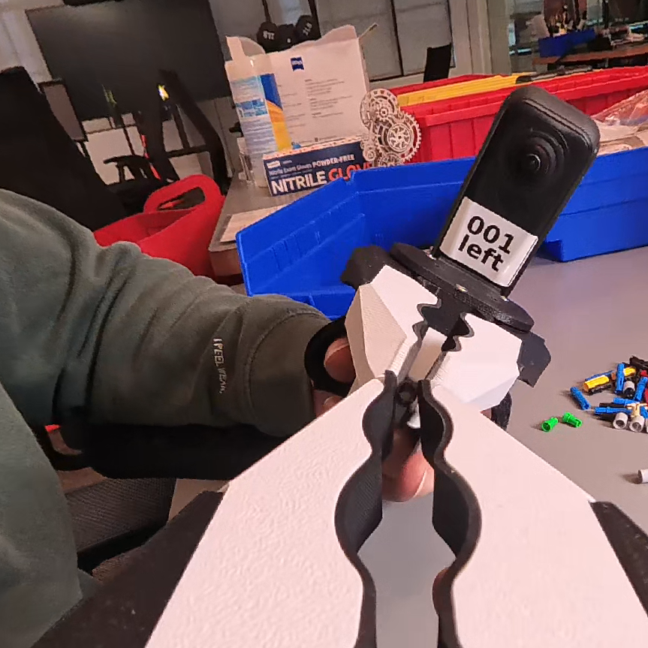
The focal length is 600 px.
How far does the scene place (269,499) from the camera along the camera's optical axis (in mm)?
93

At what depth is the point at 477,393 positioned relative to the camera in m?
0.173

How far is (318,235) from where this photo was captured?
0.699m

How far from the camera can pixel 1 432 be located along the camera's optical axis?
33.6 cm

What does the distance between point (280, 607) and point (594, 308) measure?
20.12 inches

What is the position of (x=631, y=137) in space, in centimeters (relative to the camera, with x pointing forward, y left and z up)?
(63.4, -32.2, 18.9)

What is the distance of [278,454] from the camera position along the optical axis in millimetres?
104

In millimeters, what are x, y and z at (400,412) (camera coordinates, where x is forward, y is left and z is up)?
(124, -16, -19)

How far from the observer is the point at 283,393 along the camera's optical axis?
0.355m

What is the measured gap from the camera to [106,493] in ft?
1.716

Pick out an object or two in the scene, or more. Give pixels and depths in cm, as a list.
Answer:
- black pin (404, 408): 12.6 cm
- red bin (635, 81): 83.7 cm

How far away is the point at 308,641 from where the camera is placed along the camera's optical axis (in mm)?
67
